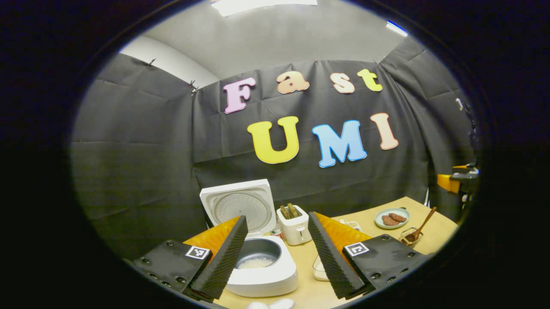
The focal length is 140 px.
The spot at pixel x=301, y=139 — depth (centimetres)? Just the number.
92.2
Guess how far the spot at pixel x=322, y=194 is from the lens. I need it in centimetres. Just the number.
89.4
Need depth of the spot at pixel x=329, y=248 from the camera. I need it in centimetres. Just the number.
7.2
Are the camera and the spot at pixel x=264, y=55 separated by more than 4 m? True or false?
False.
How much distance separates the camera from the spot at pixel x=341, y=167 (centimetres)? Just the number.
87.7
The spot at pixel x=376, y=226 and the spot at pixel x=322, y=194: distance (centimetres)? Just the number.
47.0
